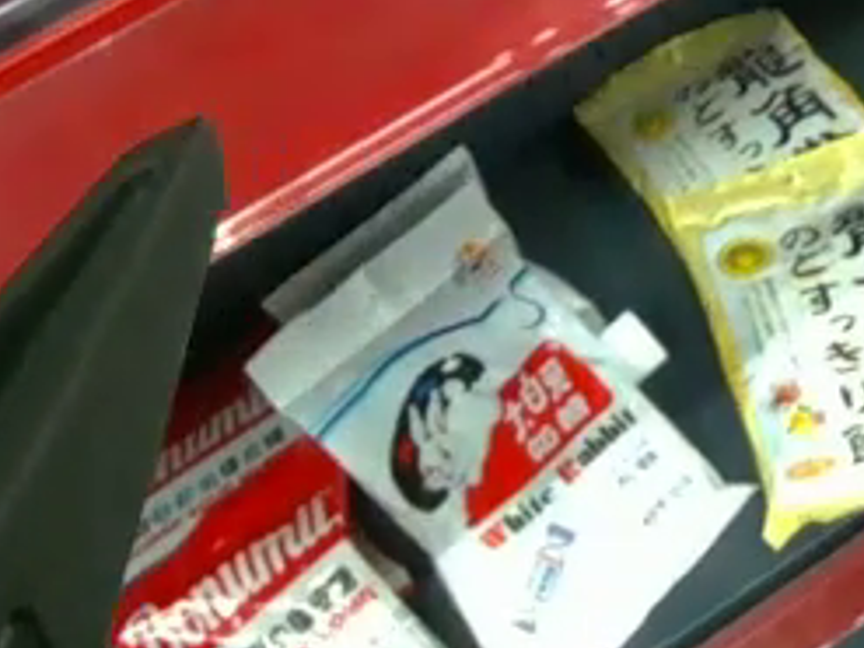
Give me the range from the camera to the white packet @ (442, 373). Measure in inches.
Somewhere near 20.8 in.
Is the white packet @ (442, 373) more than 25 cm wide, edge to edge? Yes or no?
no
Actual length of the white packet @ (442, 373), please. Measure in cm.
Best guess, 20.6 cm.
